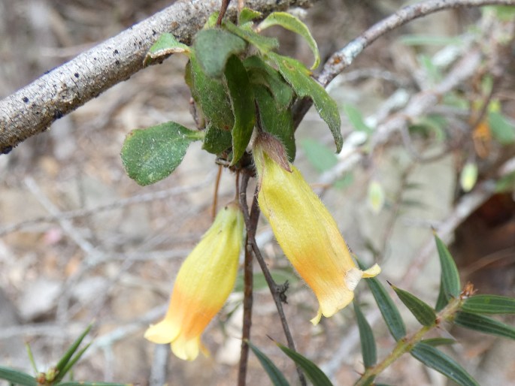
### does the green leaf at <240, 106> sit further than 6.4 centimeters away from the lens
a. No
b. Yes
b

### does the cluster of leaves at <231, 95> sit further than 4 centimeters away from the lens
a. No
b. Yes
b

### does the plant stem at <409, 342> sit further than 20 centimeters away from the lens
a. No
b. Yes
a

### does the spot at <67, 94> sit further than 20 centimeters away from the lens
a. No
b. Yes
a

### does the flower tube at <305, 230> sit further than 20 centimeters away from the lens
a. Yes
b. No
b

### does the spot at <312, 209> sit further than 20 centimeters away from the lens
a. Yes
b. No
b

